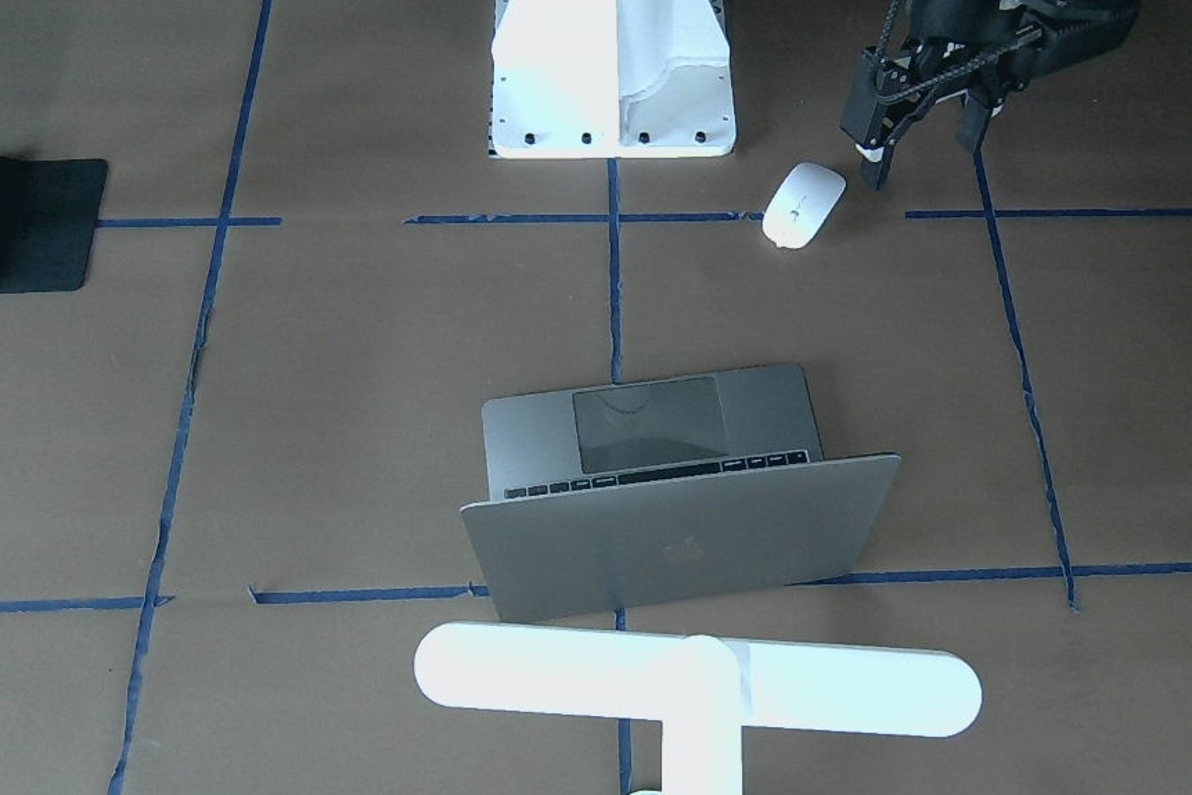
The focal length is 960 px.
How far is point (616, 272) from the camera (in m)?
0.969
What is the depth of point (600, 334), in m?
0.937
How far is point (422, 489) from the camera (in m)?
0.864
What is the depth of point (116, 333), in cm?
91.9
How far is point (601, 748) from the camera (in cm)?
77.8
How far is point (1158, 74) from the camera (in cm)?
112.0
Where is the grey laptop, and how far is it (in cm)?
(609, 497), 64.8 cm
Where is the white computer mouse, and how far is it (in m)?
(803, 201), 0.986 m
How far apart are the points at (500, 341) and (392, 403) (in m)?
0.118
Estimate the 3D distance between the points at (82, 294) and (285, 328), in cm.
20.3
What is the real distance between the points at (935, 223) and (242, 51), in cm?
79.0
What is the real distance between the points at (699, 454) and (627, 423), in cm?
7.4
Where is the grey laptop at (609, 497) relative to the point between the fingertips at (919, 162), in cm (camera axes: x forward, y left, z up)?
-5.3, 22.3, -24.4
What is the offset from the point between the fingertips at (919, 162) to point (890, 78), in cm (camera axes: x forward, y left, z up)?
-10.5, 4.4, 1.9
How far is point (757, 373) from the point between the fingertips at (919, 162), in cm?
27.6
